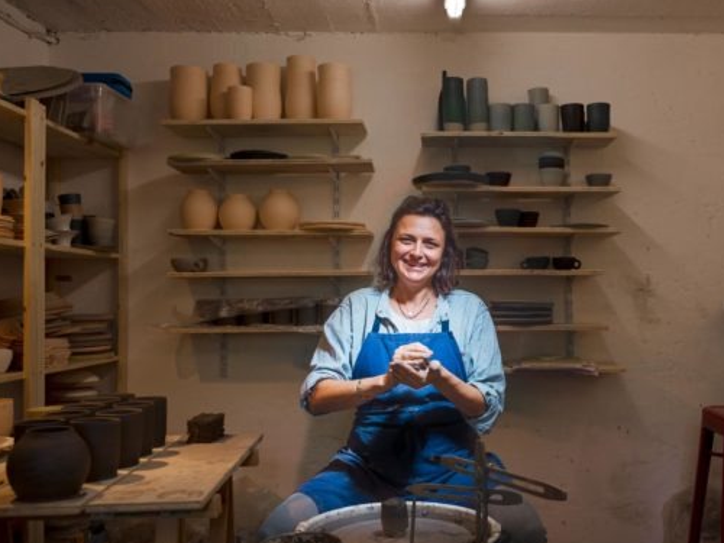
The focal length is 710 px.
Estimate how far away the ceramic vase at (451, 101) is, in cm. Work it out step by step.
Opposite edges: (446, 71), (446, 130)
Physical size ≈ 27.4 cm
Size in pixels = 130 - 71 = 59 px
Distance = focal length * physical size / size in pixels = 710 * 27.4 / 59 = 329.7 cm
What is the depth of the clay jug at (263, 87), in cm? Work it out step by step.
Opposite edges: (262, 61), (264, 121)
Physical size ≈ 27.8 cm
Size in pixels = sqrt((264 - 262)^2 + (121 - 61)^2) = 60 px
Distance = focal length * physical size / size in pixels = 710 * 27.8 / 60 = 329.0 cm
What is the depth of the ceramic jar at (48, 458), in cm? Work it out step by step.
Opposite edges: (6, 463), (90, 463)
Physical size ≈ 20.4 cm
Size in pixels = 90 - 6 = 84 px
Distance = focal length * physical size / size in pixels = 710 * 20.4 / 84 = 172.4 cm
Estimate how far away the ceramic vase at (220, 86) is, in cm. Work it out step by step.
Opposite edges: (226, 62), (224, 118)
Physical size ≈ 26.5 cm
Size in pixels = sqrt((226 - 224)^2 + (118 - 62)^2) = 56 px
Distance = focal length * physical size / size in pixels = 710 * 26.5 / 56 = 336.0 cm
